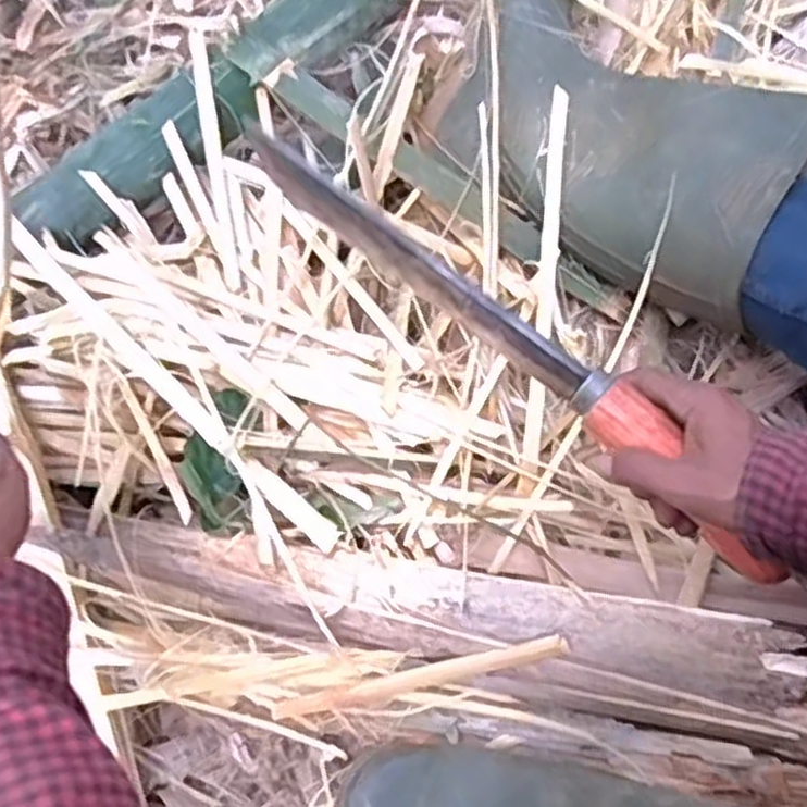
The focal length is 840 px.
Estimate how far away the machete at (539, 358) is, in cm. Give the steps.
Opposite edges: (253, 130), (787, 572)
Physical size ≈ 38.3 cm
Size in pixels = sqrt((787 - 253)^2 + (572 - 130)^2) = 693 px
Distance = focal length * physical size / size in pixels = 840 * 38.3 / 693 = 46.4 cm
